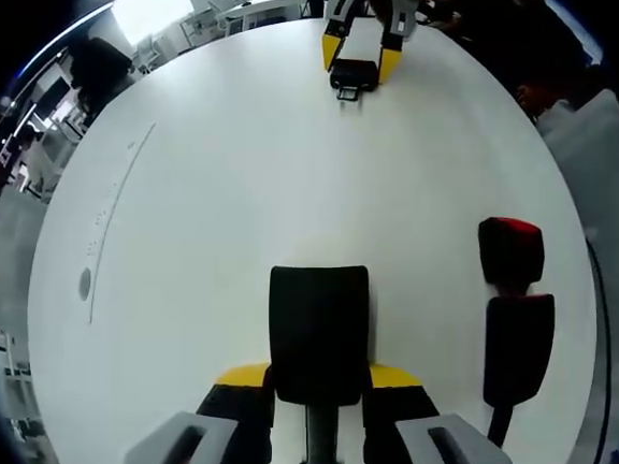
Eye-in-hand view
depth at the surface at (335,63) (centimetres) = 20.4
camera distance difference the surface at (370,74) vs the surface at (339,228) (centimetres) = 4.2
line length the surface at (370,74) to the surface at (412,305) (centimetres) = 22.6
the surface at (170,217) vs the surface at (412,305) closest = surface at (412,305)
depth of the surface at (284,185) (centimetres) = 17.3
the surface at (339,228) → the surface at (284,185) length (centimetres) = 5.5
the surface at (291,170) camera range (centimetres) = 17.8
